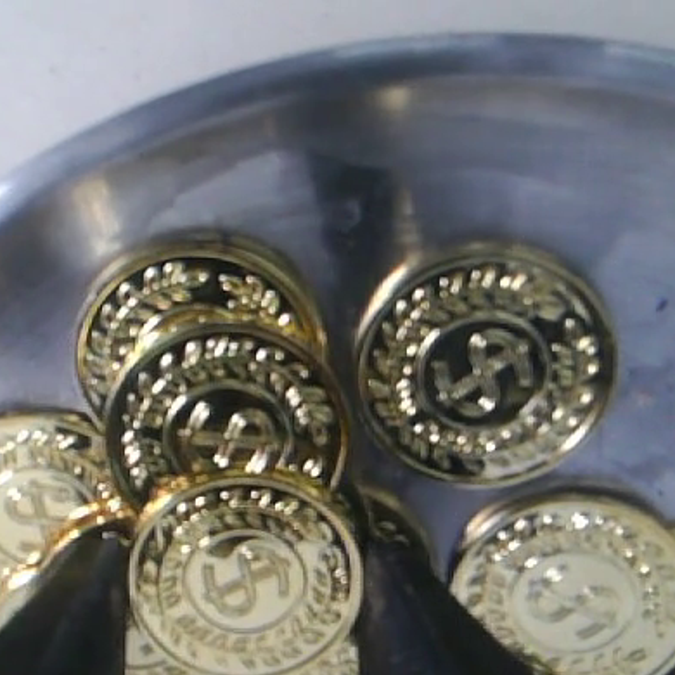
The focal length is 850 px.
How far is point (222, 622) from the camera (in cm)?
11.4
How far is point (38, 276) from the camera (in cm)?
11.4
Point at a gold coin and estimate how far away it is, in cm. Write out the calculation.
Pixel: (487, 350)
Edges: (359, 365), (613, 365)
Span in the image = 613 - 359 = 254 px
Real span ≈ 3.3 cm
Distance = focal length * real span / span in the image = 850 * 3.3 / 254 = 11.0 cm
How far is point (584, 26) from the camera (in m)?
0.103
